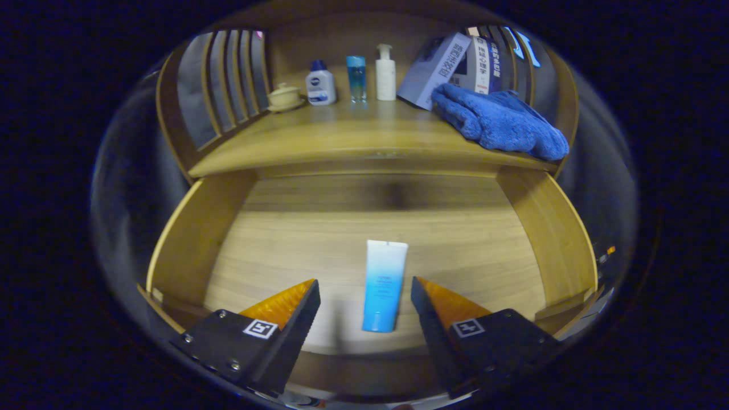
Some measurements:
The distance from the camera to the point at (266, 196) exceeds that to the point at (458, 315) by 0.213 m.
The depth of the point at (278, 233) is 0.238 m.
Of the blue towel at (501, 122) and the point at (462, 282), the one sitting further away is the point at (462, 282).
